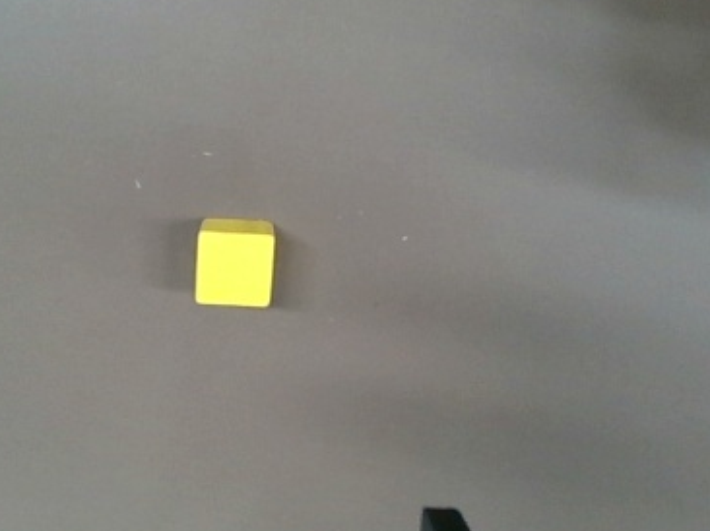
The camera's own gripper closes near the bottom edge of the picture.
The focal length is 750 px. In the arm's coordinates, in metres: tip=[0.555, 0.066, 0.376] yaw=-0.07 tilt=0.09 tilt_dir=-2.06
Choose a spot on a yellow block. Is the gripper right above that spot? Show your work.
Yellow block: pixel (233, 249)
Going straight down, the gripper lands at: (254, 244)
Gap right in the image ≈ -0.013 m
Gap up in the image ≈ -0.003 m
Image right, in the arm's axes = (cos(yaw), sin(yaw)) = (cos(-0.07), sin(-0.07)) = (0.998, -0.070)
Image up, in the arm's axes = (-sin(yaw), cos(yaw)) = (0.070, 0.998)
Move = gap right × image right + gap up × image up = -0.013 × (0.998, -0.070) + (-0.003) × (0.070, 0.998) = (-0.013, -0.002) m
New position = tip + move = (0.555, 0.066) + (-0.013, -0.002) = (0.542, 0.064) m
Distance to move = √((-0.013)² + (-0.002)²) = 0.013 m
Lined up (within 0.02 m)? 0.013 < 0.02, so yes
